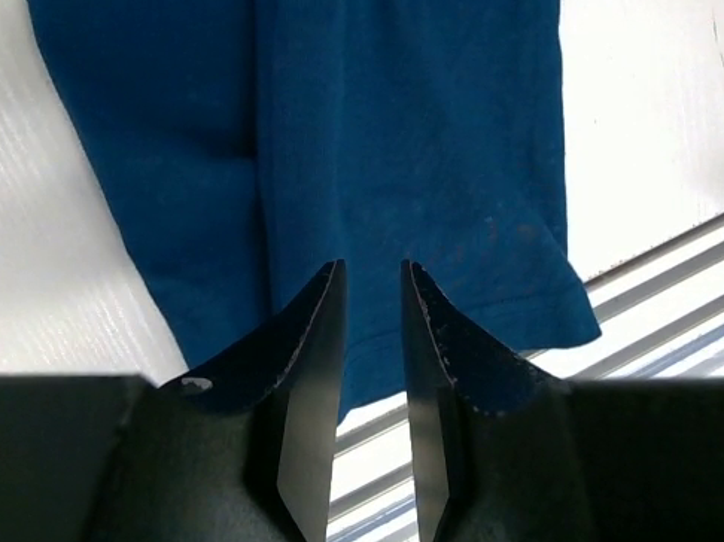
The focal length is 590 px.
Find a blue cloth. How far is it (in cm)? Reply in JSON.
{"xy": [300, 34], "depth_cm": 18.8}
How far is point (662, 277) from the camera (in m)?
0.285
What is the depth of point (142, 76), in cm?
18.7
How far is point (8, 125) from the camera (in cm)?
18.1
